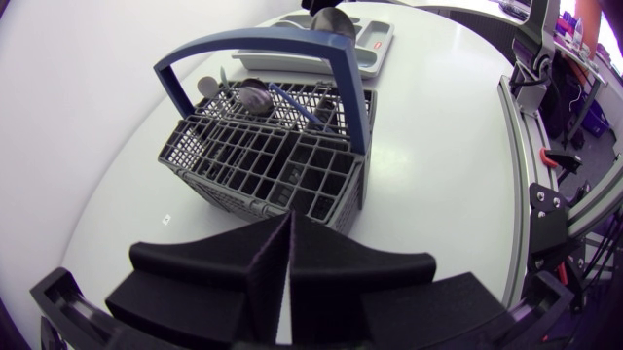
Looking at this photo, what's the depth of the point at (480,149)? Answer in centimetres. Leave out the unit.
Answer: 26.7
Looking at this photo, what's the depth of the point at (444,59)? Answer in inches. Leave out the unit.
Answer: 16.4
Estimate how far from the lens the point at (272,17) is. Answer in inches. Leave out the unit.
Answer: 36.2
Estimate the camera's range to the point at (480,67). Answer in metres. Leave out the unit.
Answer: 0.379
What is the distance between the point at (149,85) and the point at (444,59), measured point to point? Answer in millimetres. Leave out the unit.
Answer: 829
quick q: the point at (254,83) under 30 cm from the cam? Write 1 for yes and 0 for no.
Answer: 1
